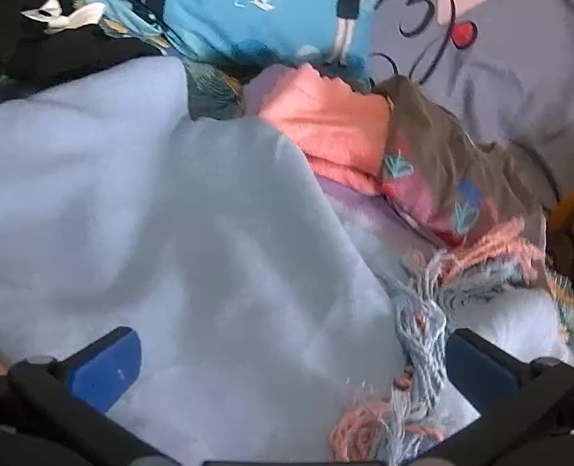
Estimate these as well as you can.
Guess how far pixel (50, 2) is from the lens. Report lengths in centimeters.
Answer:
36.5 centimeters
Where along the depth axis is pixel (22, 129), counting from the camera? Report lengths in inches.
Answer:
10.6 inches
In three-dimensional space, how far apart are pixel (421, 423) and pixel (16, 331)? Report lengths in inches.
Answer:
8.6 inches
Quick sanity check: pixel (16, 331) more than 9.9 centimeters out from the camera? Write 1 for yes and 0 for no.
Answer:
1
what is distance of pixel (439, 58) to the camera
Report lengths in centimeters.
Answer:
67.1 centimeters
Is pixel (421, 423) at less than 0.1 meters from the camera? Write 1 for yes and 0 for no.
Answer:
0
